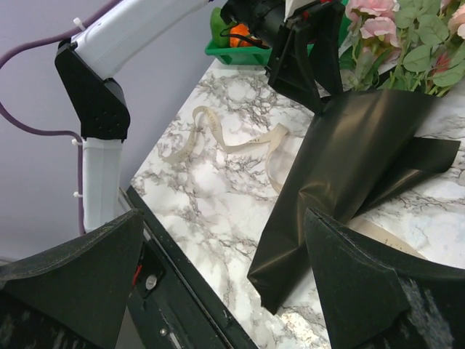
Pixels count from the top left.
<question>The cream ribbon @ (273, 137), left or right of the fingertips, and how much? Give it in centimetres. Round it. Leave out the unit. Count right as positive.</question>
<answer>8</answer>
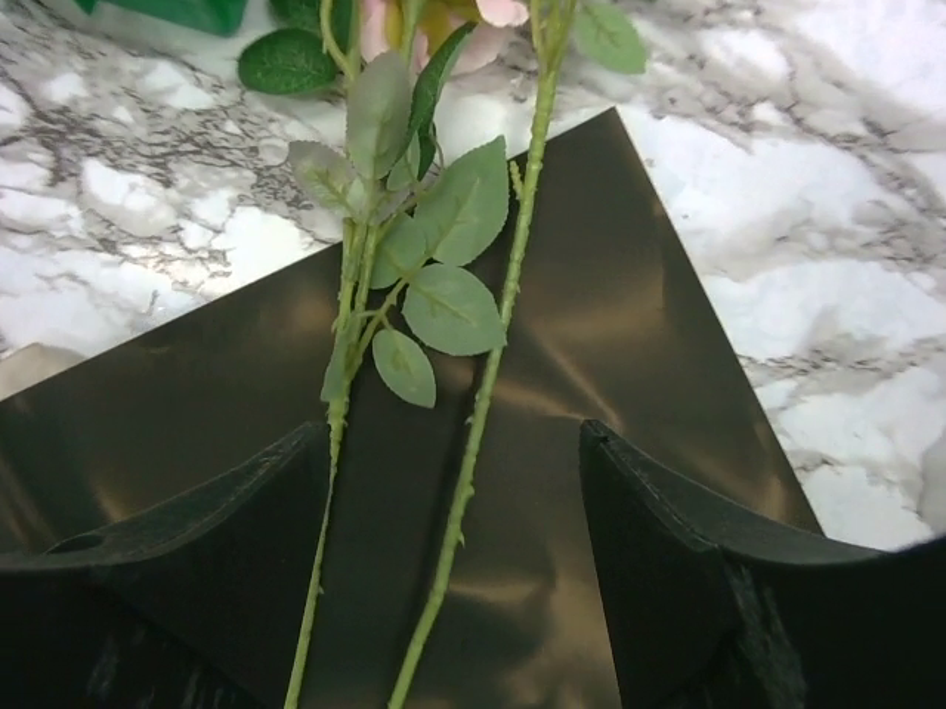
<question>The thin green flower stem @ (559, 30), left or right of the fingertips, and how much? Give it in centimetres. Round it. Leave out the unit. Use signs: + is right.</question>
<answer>4</answer>
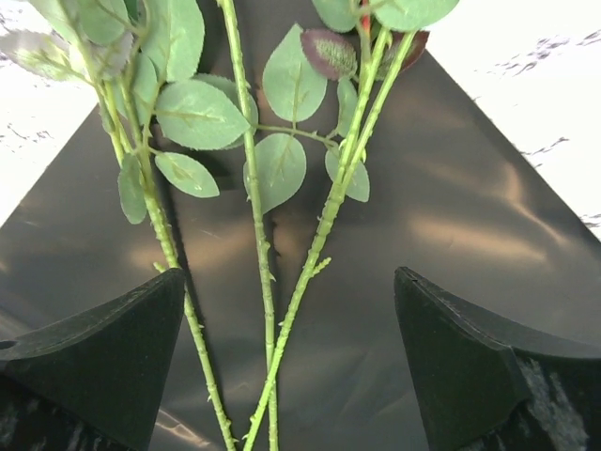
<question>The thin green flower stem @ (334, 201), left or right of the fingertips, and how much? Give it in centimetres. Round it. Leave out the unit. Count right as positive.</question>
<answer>2</answer>
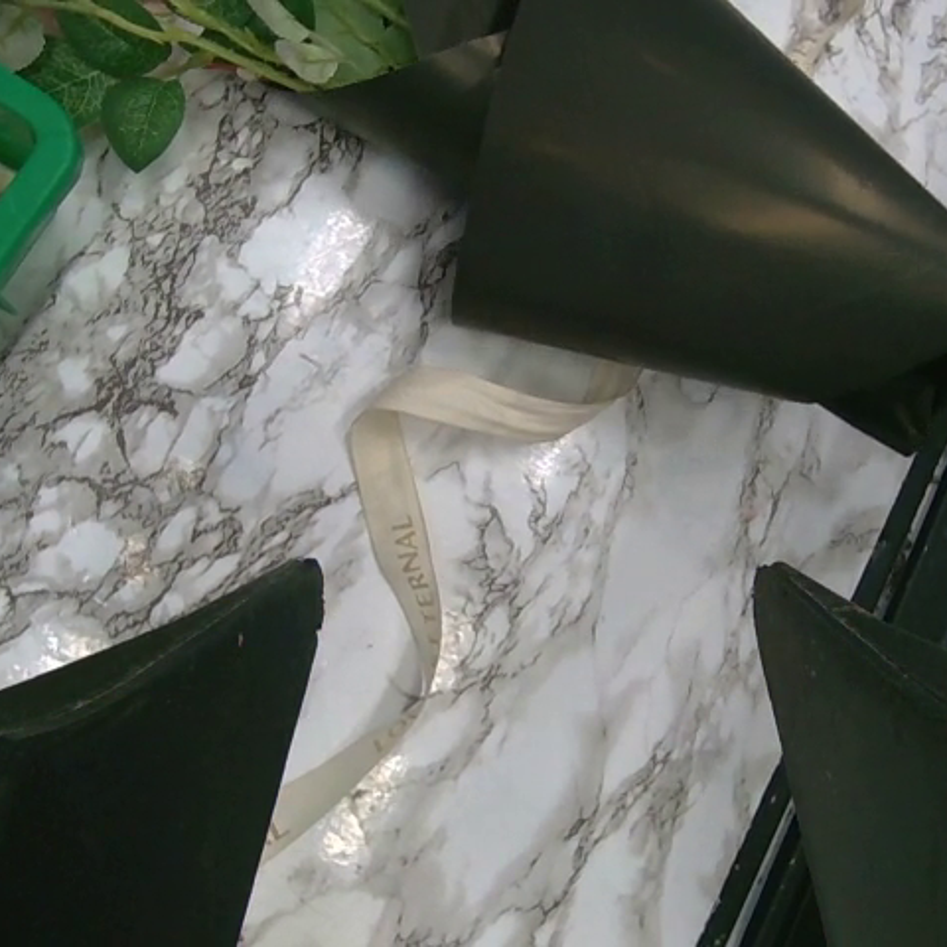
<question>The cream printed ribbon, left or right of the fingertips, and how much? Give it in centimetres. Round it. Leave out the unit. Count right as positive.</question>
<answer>-5</answer>
